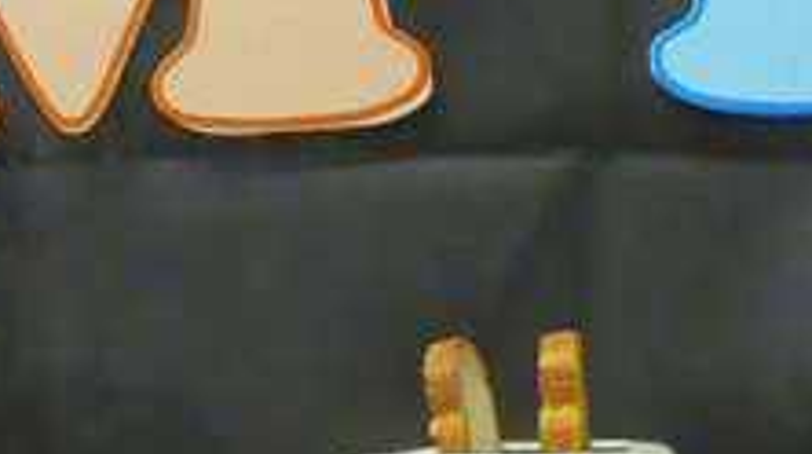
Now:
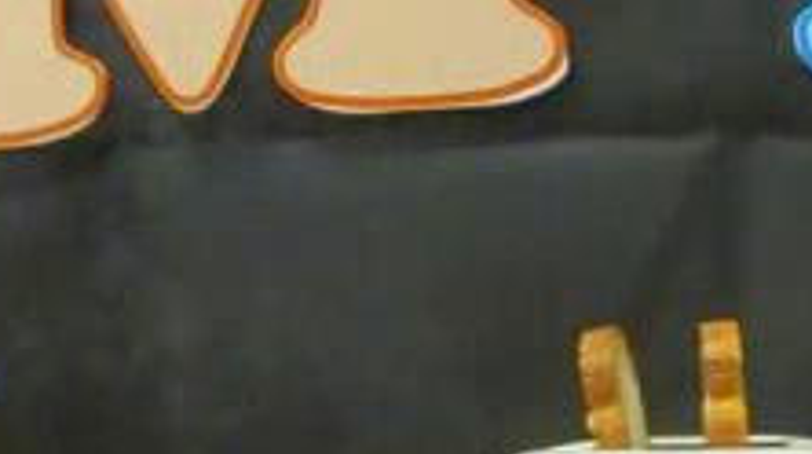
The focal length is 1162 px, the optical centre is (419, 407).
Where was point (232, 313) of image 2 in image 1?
[110, 324]
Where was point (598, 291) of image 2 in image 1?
[455, 303]
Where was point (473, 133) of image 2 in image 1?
[341, 153]
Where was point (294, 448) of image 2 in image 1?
[169, 453]
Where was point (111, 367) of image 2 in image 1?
out of view
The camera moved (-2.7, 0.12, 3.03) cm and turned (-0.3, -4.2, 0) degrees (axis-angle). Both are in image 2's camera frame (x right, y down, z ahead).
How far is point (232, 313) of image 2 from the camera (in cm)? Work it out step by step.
Same point in image 1: (110, 324)
Lens distortion: too large to triangulate
Depth by eye ≈ 62.6 cm
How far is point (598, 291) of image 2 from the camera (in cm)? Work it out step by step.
Same point in image 1: (455, 303)
Lens distortion: too large to triangulate
Depth by eye ≈ 59.6 cm
